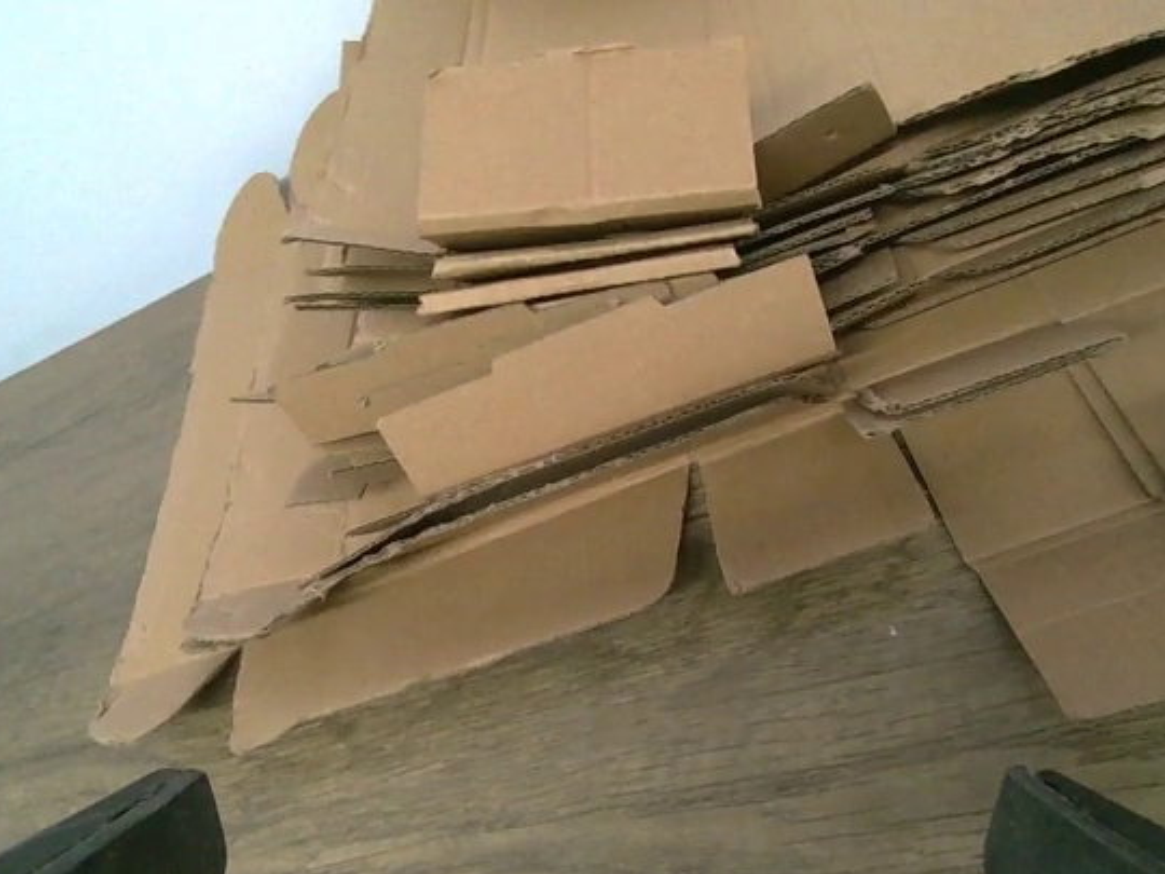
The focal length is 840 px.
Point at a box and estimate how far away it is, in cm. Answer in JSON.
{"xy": [568, 145], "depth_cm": 22.0}
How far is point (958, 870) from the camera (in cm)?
17.9
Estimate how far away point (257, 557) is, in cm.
31.5
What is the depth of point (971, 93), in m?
0.212
